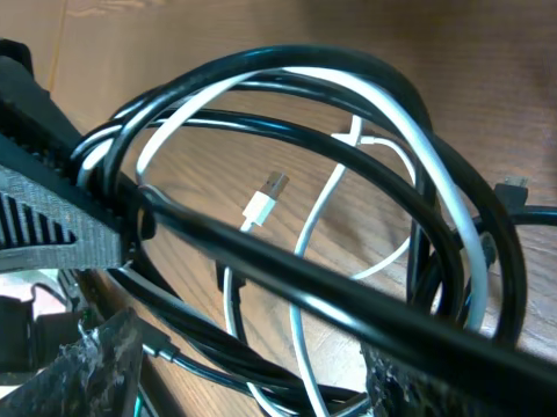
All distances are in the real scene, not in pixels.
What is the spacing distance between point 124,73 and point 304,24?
0.336m

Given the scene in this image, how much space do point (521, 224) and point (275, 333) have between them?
0.168 metres

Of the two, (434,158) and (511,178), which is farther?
(511,178)

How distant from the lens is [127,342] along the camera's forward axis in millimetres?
77

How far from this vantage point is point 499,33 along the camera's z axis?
18.4 centimetres

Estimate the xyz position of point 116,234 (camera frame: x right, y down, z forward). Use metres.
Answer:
(-0.045, 0.007, 0.100)

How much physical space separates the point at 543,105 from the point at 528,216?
0.048 m

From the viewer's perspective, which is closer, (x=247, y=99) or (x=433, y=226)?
(x=433, y=226)

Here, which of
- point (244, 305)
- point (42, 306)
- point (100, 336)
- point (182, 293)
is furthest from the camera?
point (42, 306)

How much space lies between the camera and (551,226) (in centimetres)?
16.5

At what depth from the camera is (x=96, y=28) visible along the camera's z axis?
61.4 cm

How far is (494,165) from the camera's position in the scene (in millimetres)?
182

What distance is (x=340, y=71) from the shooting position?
3.39 inches

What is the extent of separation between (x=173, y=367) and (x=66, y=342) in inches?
6.15

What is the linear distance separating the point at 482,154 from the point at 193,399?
305 millimetres

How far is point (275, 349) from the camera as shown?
0.887ft

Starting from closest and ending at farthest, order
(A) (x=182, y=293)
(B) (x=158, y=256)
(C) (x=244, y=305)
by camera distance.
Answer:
(C) (x=244, y=305) → (A) (x=182, y=293) → (B) (x=158, y=256)

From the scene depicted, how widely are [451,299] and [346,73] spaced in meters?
0.062

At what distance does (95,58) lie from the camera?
0.603 metres

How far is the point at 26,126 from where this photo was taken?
108mm

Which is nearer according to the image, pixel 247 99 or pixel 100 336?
pixel 100 336

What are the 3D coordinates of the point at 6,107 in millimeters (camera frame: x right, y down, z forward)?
(-84, -32, 108)

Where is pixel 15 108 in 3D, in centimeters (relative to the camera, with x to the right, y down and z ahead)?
(-8.2, -3.1, 10.9)
